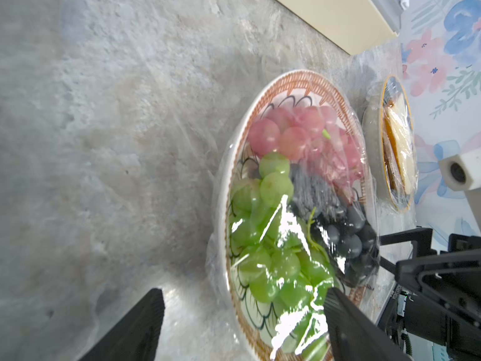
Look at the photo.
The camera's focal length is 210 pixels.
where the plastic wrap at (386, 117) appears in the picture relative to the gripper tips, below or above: above
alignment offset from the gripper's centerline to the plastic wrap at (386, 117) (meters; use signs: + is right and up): 0.191, 0.026
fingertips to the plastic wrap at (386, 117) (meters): 0.296
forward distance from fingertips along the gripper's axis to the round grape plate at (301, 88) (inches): 4.0
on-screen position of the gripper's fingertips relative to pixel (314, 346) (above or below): above
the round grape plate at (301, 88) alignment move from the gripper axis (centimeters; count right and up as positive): 4.0, 7.2
